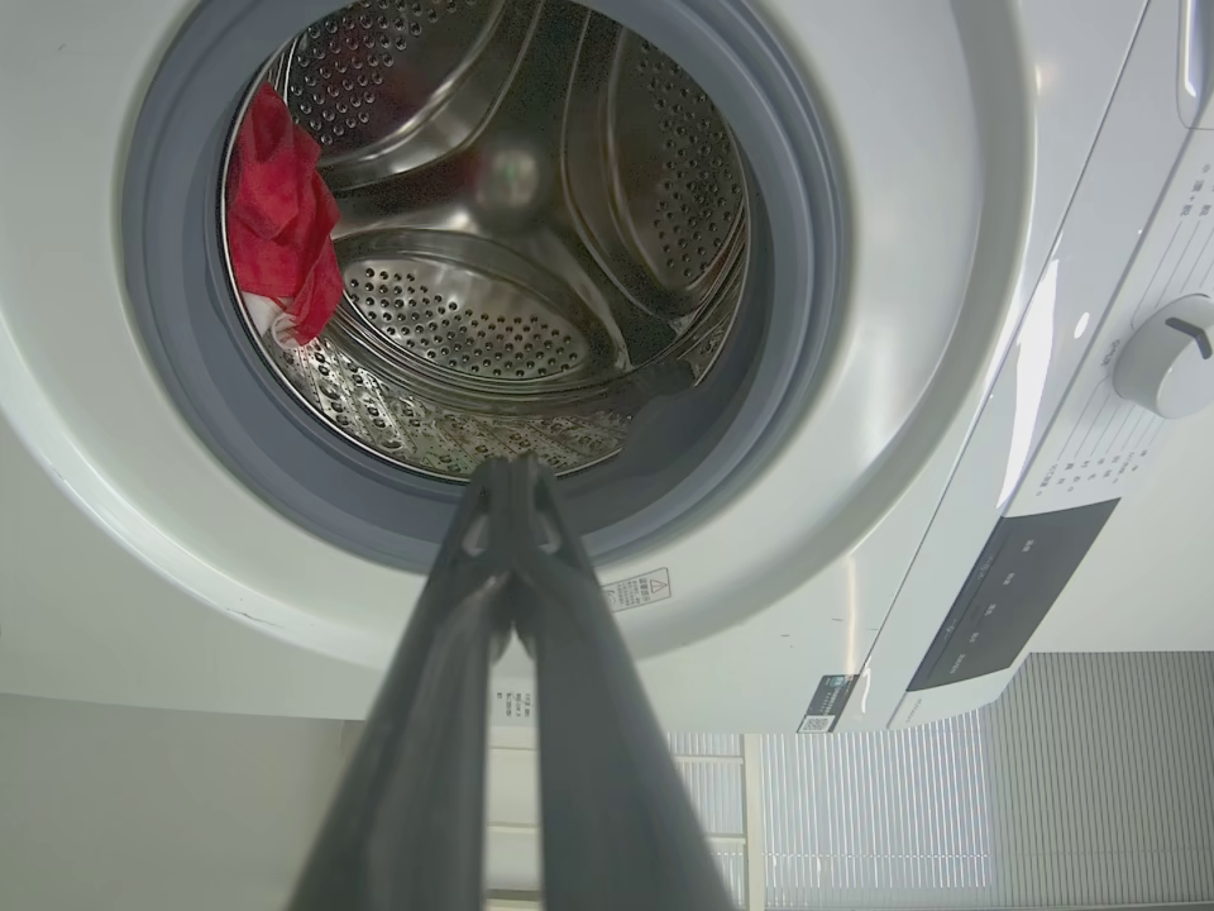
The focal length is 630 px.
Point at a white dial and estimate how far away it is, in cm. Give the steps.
Position in the image: (1184, 353)
Endpoints: (1156, 413), (1213, 299)
Size in the image = √((1213 − 1156)² + (413 − 299)²) = 127 px
Actual size ≈ 5.5 cm
Depth = focal length × actual size ÷ size in the image = 630 × 5.5 ÷ 127 = 27.3 cm
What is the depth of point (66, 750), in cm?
65.9
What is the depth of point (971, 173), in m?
0.257
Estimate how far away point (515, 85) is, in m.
0.572
